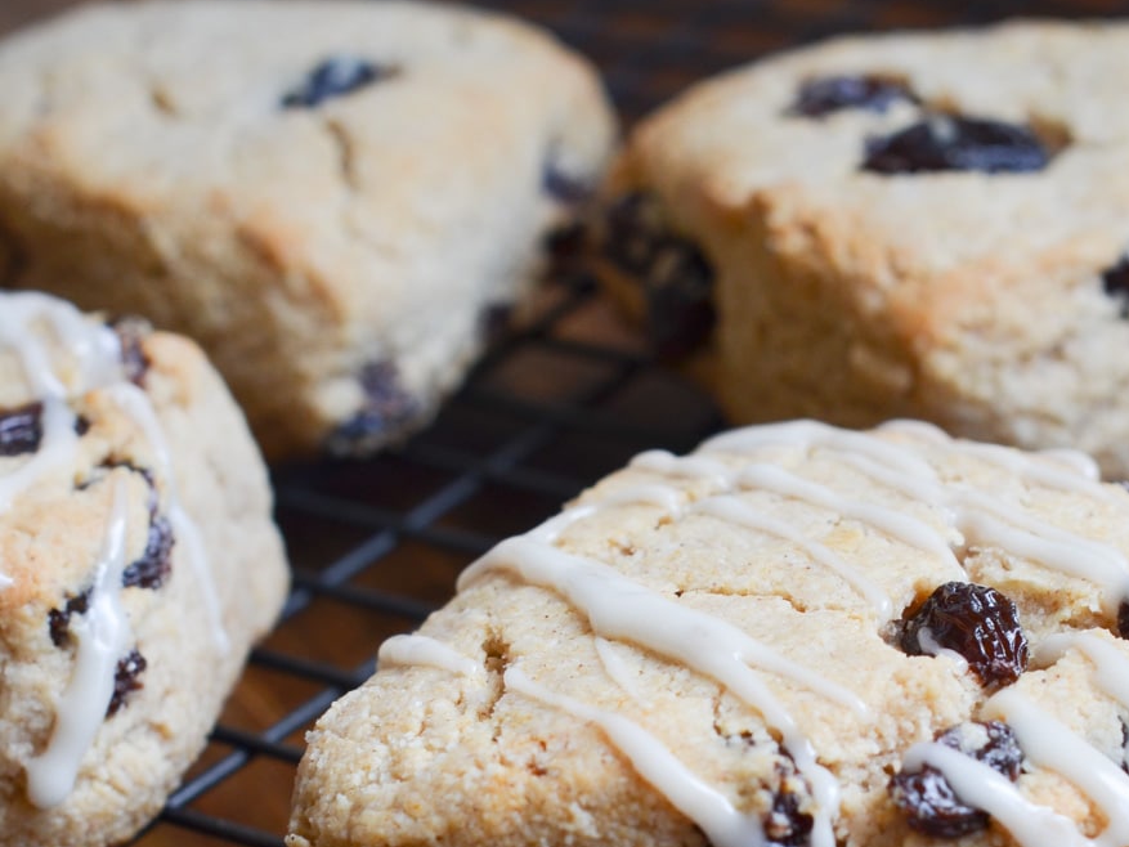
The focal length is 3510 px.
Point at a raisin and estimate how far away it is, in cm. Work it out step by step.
Location: (959, 146)
Edges: (864, 151), (1062, 144)
Size in the image = sqrt((1062 - 864)^2 + (151 - 144)^2) = 198 px
True size ≈ 1.9 cm
Distance from the camera = focal length * true size / size in the image = 3510 * 1.9 / 198 = 33.7 cm
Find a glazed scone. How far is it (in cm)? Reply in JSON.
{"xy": [859, 760], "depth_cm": 25.1}
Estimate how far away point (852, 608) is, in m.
0.264
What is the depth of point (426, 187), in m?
0.334
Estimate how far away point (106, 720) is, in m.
0.280
